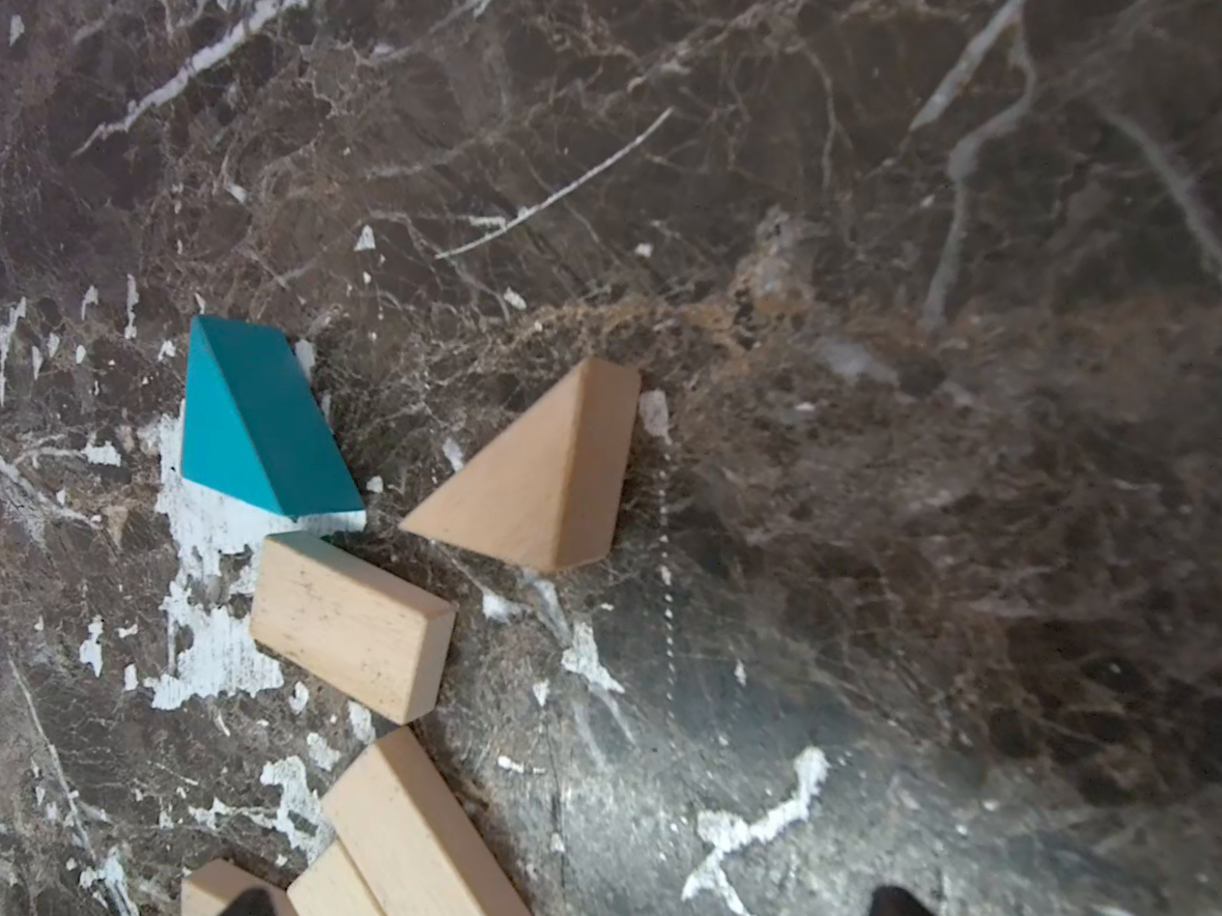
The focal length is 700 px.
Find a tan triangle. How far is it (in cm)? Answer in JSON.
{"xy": [530, 503], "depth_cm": 13.9}
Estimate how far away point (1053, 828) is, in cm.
12.9
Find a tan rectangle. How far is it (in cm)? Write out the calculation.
Position in the image: (337, 616)
Edge pixels: (322, 677), (376, 567)
Apparent size = sqrt((376 - 322)**2 + (677 - 567)**2) = 123 px
Physical size ~ 3.2 cm
Depth = focal length * physical size / apparent size = 700 * 3.2 / 123 = 18.2 cm
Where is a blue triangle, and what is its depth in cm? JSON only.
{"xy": [260, 451], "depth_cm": 17.5}
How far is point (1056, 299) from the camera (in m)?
0.122
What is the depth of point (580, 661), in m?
0.170
